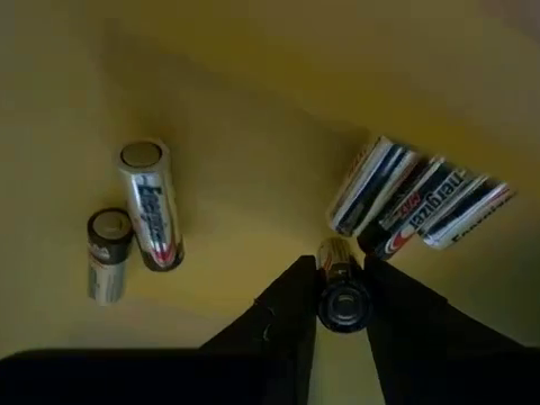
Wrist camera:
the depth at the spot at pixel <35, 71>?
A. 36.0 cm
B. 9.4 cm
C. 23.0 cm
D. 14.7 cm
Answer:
B. 9.4 cm
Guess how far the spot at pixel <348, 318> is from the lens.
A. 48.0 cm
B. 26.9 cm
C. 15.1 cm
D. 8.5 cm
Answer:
D. 8.5 cm
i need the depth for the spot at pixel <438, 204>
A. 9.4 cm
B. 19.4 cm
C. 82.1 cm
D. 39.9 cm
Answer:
A. 9.4 cm
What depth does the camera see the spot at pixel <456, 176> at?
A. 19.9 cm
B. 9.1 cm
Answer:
B. 9.1 cm
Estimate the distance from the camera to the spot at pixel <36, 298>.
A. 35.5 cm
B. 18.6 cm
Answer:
B. 18.6 cm
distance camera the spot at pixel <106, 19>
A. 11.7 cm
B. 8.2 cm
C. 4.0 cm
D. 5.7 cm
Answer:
B. 8.2 cm
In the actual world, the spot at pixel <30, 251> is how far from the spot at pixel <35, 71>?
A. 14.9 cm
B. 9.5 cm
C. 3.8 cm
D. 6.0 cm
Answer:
B. 9.5 cm
